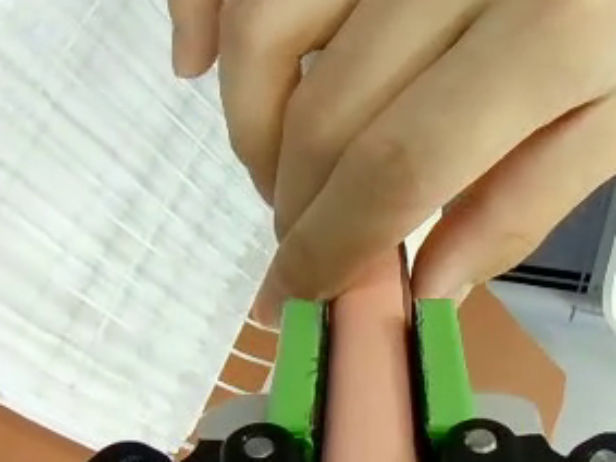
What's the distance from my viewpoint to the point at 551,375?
Roughly 1.074 metres from the viewpoint.
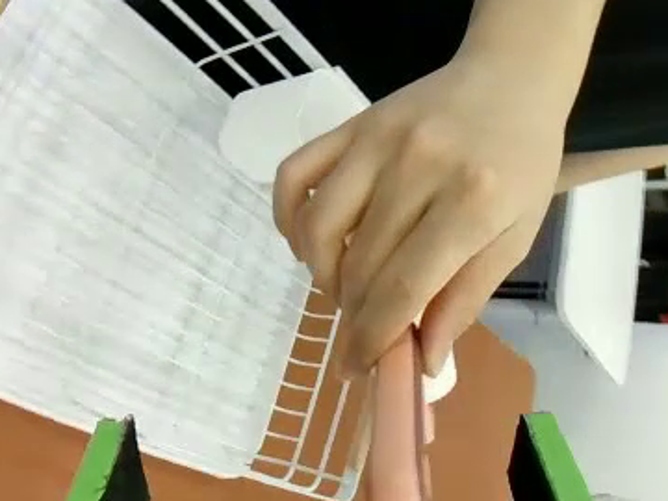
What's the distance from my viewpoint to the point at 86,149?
Roughly 0.493 metres from the viewpoint.
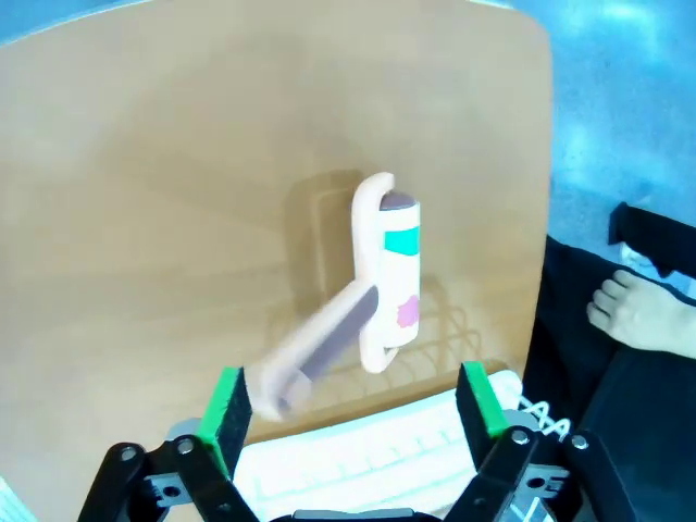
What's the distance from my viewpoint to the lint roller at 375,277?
Roughly 0.255 metres from the viewpoint.
